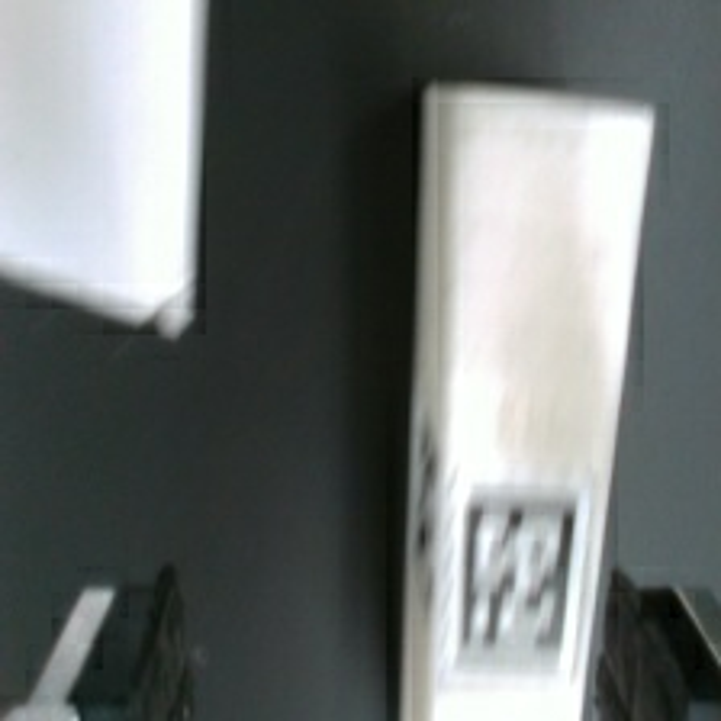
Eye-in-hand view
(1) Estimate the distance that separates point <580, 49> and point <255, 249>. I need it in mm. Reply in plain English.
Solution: Estimated: 84 millimeters.
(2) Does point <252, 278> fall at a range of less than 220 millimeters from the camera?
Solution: Yes.
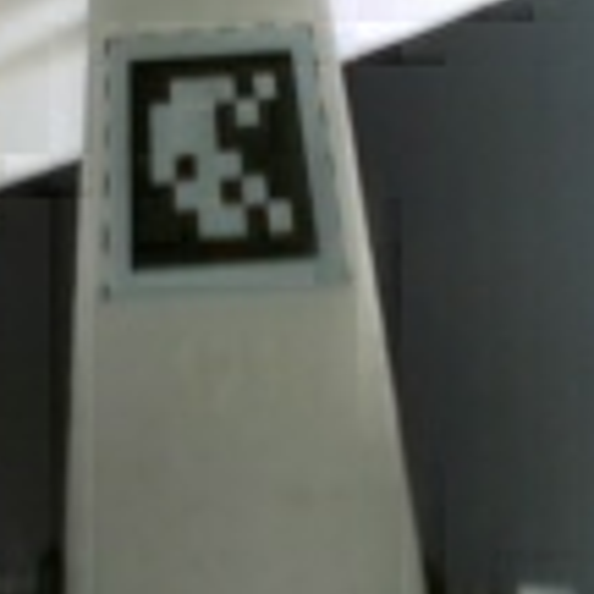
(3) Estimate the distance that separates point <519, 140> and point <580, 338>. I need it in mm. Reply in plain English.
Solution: Estimated: 64 millimeters.
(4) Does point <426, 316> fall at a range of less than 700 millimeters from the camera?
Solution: Yes.
